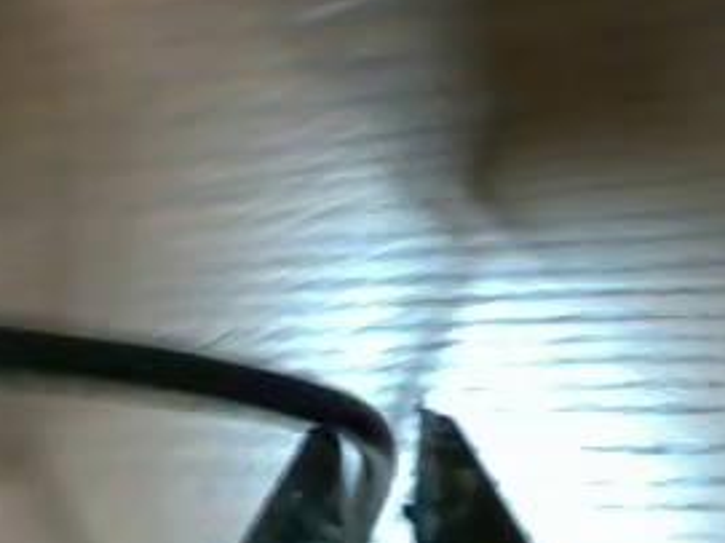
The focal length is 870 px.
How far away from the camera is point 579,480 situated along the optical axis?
0.456 feet

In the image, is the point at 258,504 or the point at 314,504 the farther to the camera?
the point at 258,504

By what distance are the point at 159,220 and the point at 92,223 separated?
0.040 ft

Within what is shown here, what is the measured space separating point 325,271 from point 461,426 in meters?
0.033

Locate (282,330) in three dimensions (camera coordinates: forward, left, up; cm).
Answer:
(14.2, 1.3, -0.9)

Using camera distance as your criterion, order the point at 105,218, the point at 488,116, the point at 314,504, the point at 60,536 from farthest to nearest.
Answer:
the point at 60,536 > the point at 105,218 > the point at 488,116 > the point at 314,504

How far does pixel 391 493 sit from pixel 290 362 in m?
0.028

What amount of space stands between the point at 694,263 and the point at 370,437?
0.187ft

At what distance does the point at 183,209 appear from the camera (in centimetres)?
13.9

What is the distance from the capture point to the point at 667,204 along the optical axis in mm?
121

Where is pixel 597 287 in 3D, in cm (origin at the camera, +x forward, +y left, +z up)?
(12.7, -3.4, -0.2)

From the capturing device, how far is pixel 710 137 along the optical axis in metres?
0.116

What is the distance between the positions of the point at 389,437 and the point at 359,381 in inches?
0.41

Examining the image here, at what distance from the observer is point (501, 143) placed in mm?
123

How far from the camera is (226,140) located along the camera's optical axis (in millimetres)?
133

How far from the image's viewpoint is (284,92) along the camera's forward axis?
128 mm

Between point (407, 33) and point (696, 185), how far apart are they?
0.045m

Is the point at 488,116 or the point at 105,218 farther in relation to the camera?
the point at 105,218

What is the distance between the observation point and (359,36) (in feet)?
0.401

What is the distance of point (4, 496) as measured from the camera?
17.0cm

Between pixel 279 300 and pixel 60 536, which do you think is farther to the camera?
pixel 60 536

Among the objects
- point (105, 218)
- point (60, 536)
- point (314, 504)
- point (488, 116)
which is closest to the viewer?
point (314, 504)

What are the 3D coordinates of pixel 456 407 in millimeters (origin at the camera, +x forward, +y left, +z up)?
(140, -15, -21)
